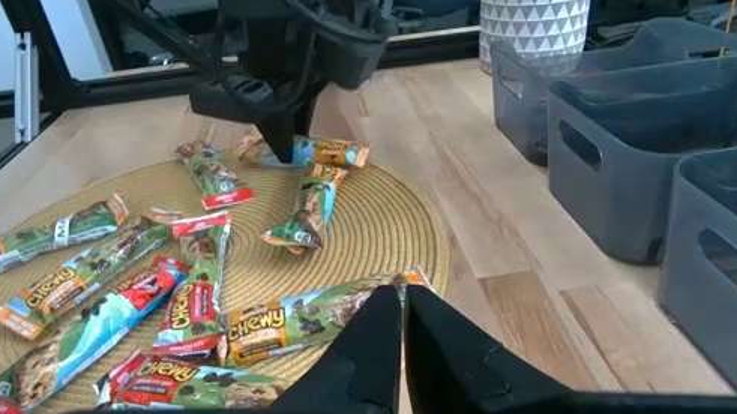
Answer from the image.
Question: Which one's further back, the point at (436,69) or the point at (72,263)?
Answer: the point at (436,69)

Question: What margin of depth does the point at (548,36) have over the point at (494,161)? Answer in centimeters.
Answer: about 13.7 cm

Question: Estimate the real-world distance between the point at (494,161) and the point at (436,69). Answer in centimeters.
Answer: about 29.6 cm

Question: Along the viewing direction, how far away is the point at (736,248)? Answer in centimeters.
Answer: about 21.2 cm

